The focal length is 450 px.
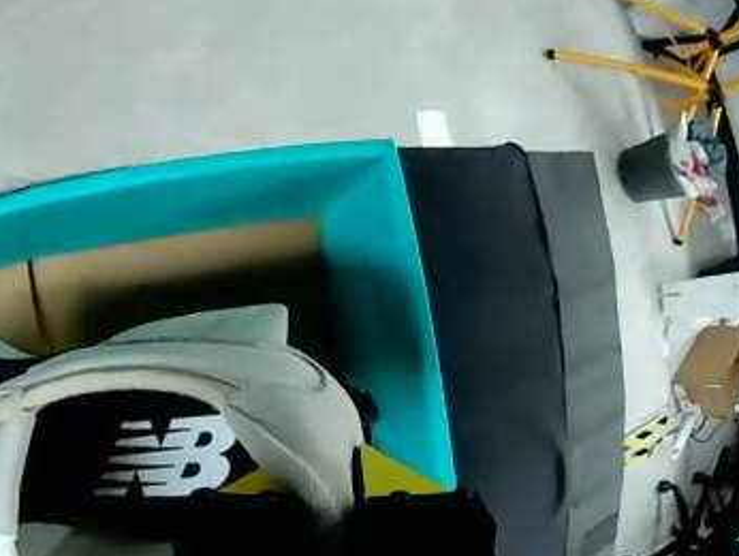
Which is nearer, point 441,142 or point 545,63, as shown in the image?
point 441,142

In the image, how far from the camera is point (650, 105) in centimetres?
165.4

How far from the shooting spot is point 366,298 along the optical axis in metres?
0.248

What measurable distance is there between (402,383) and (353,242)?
84mm

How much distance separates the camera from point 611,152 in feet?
4.977

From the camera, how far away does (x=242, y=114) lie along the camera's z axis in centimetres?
105.5

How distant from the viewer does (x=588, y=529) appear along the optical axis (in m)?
0.417

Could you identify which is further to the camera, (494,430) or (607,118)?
(607,118)

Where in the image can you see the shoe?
(82, 473)

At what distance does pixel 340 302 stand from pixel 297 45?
1065 millimetres

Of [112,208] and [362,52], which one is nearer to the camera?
[112,208]

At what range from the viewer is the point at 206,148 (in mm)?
1019

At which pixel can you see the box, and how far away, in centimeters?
(402, 291), 20.1 centimeters

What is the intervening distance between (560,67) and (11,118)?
180.5cm

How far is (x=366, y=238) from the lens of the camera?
0.759ft

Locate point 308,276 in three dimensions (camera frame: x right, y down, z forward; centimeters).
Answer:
(-4.3, -0.1, 31.4)

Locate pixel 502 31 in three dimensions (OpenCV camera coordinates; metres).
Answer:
(0.487, -0.871, 1.374)

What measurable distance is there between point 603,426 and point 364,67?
3.615ft

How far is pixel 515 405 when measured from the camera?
38.0cm
